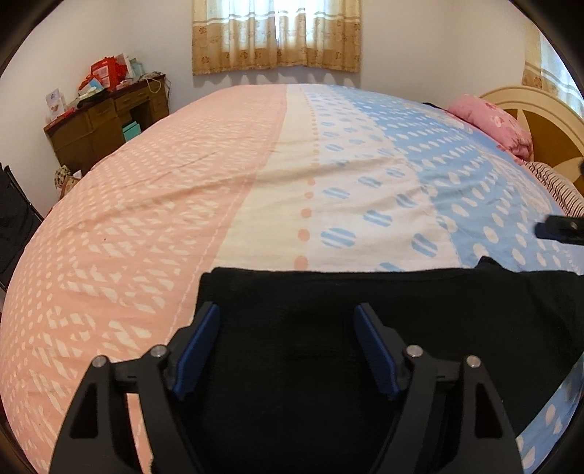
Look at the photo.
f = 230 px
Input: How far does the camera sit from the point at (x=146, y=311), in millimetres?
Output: Approx. 126 millimeters
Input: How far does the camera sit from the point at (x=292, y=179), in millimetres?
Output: Approx. 252 millimeters
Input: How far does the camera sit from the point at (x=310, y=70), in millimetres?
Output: Approx. 1578 millimeters
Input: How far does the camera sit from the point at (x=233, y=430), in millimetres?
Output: Approx. 75 millimeters
